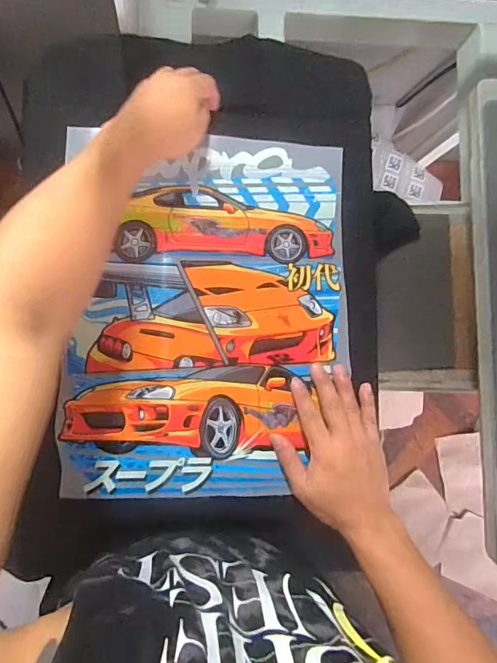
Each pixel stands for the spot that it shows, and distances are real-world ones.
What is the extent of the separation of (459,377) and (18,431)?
59.9 cm

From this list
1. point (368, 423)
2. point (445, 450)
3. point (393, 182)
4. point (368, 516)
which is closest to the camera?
point (368, 516)

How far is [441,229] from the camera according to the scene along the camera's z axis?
2.153 ft

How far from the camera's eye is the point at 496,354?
1.895 ft

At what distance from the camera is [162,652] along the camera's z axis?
8.76 inches

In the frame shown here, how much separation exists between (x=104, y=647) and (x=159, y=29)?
29.16 inches

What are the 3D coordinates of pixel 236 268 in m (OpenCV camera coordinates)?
(-0.017, -0.076, 0.506)

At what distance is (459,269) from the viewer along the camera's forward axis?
2.178 feet

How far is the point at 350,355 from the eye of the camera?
526 millimetres

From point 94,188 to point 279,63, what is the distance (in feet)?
1.03

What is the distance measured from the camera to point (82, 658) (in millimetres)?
196

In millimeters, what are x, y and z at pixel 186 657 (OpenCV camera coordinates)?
(-34, 167, 229)

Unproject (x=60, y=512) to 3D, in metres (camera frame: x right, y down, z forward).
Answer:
(-0.245, 0.231, 0.544)

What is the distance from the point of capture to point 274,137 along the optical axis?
0.53 meters

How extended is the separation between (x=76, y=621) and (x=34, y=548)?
0.37 metres

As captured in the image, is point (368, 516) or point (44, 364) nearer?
point (44, 364)

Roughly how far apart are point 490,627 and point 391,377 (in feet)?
4.70

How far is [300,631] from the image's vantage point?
308mm

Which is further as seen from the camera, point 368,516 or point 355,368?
point 355,368

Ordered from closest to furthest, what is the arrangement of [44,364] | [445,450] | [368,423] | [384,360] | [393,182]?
[44,364] → [368,423] → [384,360] → [393,182] → [445,450]

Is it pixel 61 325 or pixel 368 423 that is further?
pixel 368 423

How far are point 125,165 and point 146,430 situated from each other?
0.930 feet

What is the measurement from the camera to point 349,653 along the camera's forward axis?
0.977 feet
